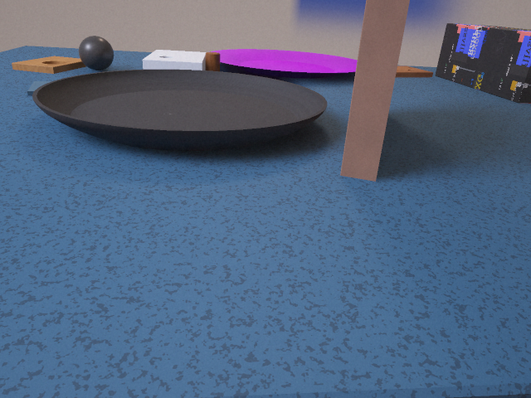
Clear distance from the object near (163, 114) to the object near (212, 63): 10.4cm
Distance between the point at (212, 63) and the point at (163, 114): 23.3cm
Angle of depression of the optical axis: 25 degrees
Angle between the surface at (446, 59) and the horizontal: 90 degrees
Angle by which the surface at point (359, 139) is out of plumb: 0 degrees
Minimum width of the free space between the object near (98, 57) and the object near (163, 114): 12.8cm
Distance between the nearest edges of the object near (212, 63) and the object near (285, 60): 0.9cm
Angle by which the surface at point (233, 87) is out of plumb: 56 degrees
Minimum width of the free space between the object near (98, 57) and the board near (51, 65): 1.0cm
